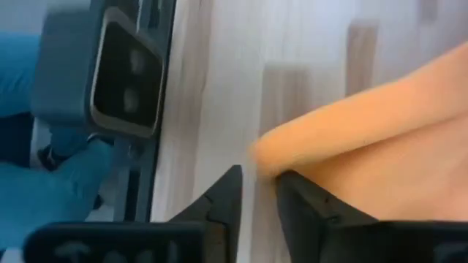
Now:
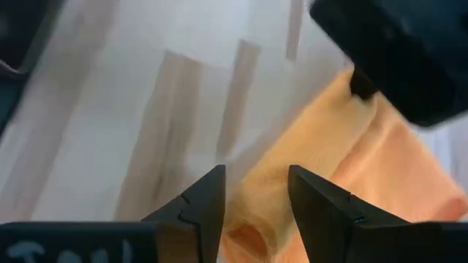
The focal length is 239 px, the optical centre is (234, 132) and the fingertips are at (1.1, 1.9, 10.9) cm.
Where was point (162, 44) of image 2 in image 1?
[260, 59]
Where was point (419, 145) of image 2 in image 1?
out of view
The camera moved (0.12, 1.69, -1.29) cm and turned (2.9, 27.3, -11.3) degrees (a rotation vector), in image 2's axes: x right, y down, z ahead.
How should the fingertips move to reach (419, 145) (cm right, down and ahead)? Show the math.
Match in image 1: out of view, so can't triangulate
Depth ~ 19.9 cm
Right of the camera ~ 15.6 cm
Down from the camera ~ 1.1 cm
From the fingertips = (right, down, depth) - fingertips = (15.6, 1.1, 19.9) - (1.1, 1.9, 10.9) = (14.5, -0.8, 9.0) cm
Between the fingers? no
